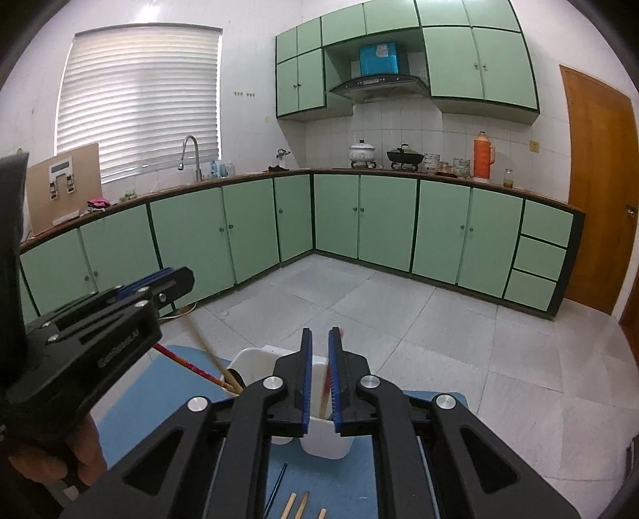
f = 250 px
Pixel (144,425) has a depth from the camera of 0.26 m.
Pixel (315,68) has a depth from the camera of 1.66 m.
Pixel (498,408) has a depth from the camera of 0.71 m.
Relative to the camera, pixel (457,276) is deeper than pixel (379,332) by 0.27 m.
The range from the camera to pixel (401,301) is 1.53 m.
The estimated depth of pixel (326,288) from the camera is 1.73 m.
